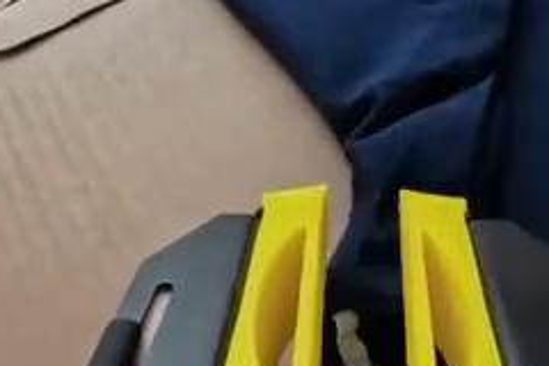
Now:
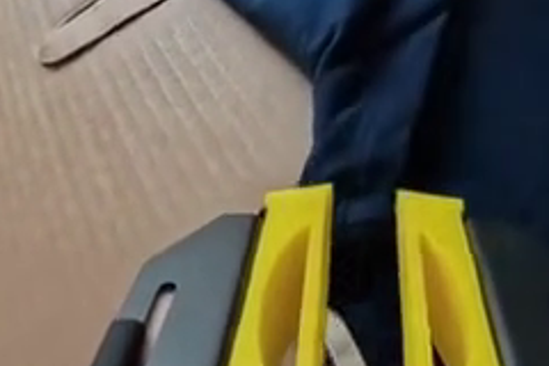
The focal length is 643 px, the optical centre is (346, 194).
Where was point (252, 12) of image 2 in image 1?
[245, 12]
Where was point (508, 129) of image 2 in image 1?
out of view
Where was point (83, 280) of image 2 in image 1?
[65, 327]
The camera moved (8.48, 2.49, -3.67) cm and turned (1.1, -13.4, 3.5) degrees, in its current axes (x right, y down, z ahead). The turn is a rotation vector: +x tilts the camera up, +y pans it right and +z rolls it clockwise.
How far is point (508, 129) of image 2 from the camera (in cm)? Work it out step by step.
Same point in image 1: out of view, so can't triangulate
Estimated depth: about 30.0 cm
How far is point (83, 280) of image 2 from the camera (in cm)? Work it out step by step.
Same point in image 1: (65, 327)
Lens distortion: too large to triangulate
Estimated depth: about 32.8 cm
